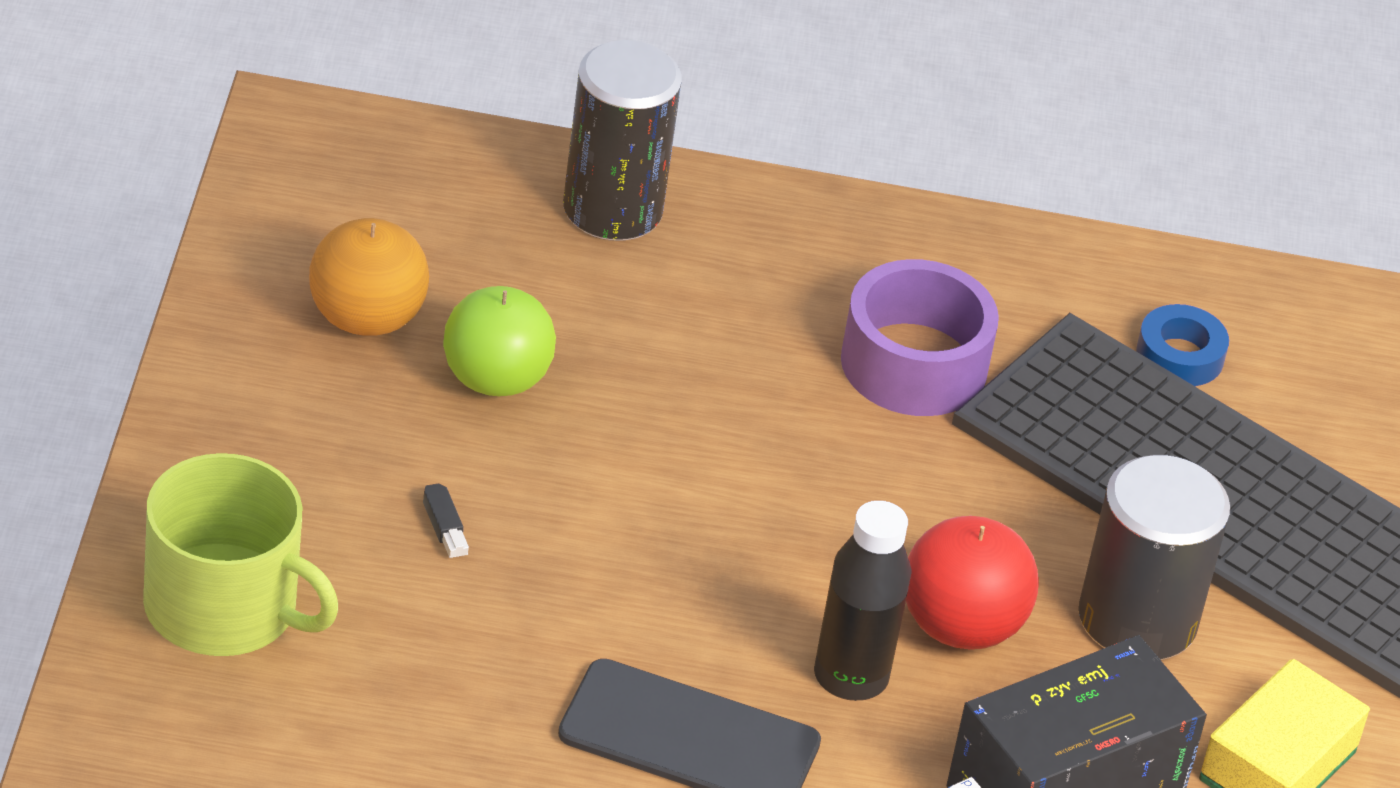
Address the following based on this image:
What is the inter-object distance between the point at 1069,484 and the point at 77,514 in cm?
118.3

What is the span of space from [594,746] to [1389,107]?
6.193 ft

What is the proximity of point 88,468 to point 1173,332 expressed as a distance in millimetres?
1175

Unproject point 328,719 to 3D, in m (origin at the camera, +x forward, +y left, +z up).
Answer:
(2.690, 0.216, -0.190)

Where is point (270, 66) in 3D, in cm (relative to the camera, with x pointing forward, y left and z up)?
(423.4, 39.4, 30.0)

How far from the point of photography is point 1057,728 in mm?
2646

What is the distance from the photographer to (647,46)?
2.97 meters

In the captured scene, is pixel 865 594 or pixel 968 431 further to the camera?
pixel 968 431

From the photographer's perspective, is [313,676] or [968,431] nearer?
[313,676]

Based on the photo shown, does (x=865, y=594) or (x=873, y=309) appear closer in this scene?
(x=865, y=594)

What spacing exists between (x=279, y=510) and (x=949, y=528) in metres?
0.40

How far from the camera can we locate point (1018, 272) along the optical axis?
9.960 ft

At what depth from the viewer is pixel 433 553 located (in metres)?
2.79

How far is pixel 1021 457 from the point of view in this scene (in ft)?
9.51

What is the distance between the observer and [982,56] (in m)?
4.36

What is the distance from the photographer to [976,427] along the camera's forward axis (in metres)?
2.91

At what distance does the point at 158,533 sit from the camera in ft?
8.77

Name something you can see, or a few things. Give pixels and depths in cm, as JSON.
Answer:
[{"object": "keyboard", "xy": [1276, 491], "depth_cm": 289.0}, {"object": "mug", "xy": [227, 557], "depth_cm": 276.8}]
